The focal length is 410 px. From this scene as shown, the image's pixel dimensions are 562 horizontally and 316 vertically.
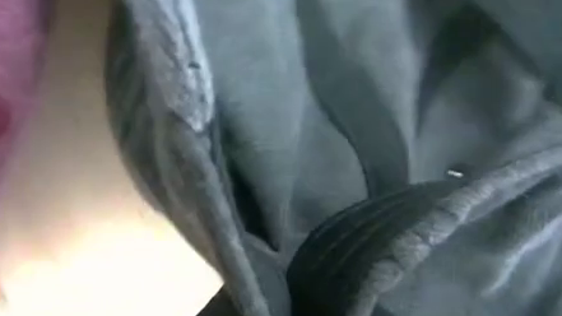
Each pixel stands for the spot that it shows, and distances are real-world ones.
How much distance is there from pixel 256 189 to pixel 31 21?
0.262 feet

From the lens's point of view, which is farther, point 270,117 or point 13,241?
point 270,117

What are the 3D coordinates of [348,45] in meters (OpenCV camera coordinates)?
(0.023, -0.040, 0.154)

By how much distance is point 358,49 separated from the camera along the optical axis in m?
0.15

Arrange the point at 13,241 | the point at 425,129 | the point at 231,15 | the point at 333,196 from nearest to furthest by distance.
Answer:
the point at 13,241
the point at 231,15
the point at 333,196
the point at 425,129

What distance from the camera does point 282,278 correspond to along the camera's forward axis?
8.6cm

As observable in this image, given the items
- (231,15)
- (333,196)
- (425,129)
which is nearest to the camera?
(231,15)

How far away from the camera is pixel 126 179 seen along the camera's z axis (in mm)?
110

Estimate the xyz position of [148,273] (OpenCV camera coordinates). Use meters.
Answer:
(-0.039, 0.034, 0.116)

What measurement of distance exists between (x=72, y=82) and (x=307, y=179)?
8.3cm

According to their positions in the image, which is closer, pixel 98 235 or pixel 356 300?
pixel 356 300

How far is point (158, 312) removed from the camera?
0.390ft

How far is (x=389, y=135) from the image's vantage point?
16.4cm

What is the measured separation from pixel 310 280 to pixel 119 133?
0.06 meters

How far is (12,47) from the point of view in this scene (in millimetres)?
91

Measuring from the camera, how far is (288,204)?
144 mm

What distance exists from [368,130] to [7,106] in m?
0.12

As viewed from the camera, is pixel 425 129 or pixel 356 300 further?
pixel 425 129

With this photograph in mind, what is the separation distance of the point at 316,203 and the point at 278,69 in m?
0.05

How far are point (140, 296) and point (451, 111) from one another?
0.14m

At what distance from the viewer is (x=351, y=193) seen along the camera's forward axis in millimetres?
157

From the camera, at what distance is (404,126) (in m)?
0.17

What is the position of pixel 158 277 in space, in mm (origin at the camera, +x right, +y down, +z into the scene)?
(-36, 35, 118)
